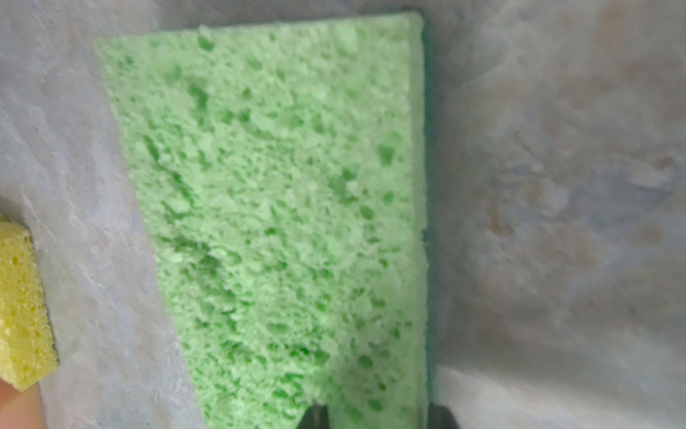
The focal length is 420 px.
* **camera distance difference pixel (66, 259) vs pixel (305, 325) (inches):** 3.1
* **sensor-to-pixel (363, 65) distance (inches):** 2.6
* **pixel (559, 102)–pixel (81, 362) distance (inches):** 8.7
